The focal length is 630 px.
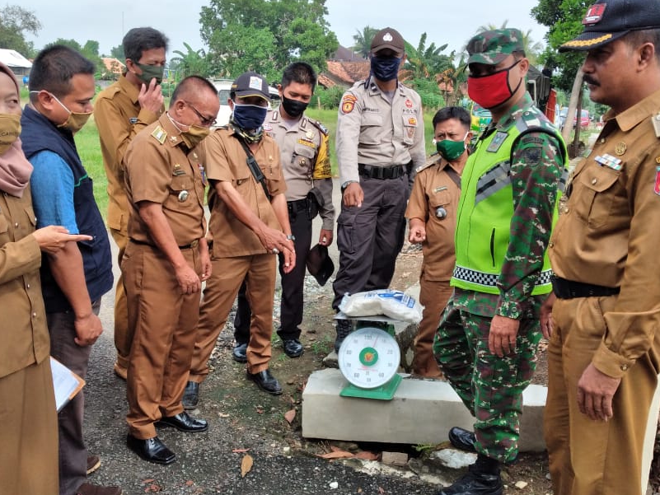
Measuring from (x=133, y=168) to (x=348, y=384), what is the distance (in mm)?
1650

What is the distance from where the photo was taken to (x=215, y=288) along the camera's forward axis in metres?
3.99

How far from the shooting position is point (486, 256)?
280 cm

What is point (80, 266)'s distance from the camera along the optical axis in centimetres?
256

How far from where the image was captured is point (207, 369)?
13.8 feet

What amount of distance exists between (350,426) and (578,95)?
19.7m

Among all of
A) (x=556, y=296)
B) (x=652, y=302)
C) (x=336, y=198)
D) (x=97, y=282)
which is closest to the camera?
(x=652, y=302)

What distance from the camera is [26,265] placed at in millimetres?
2208

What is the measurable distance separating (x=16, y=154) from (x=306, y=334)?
328cm

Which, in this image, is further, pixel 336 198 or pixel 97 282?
pixel 336 198

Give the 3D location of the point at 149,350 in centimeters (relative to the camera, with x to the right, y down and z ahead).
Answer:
(-96, 55, 331)

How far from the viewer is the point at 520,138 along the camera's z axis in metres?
2.60

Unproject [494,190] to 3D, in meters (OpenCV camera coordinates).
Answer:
(0.72, -0.25, 2.73)

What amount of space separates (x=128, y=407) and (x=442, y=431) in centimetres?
197

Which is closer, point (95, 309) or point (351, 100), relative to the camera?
point (95, 309)

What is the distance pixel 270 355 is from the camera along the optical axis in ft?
14.6

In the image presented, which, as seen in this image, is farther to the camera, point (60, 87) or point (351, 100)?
point (351, 100)

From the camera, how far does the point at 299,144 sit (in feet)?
15.1

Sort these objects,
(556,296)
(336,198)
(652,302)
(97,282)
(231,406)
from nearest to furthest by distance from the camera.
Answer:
(652,302) → (556,296) → (97,282) → (231,406) → (336,198)

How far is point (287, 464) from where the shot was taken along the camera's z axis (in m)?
3.32

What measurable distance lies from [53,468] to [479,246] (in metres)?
2.02

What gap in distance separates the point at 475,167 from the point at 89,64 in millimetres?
1757

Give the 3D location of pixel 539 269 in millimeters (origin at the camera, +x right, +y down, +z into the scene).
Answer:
(873, 93, 2602)
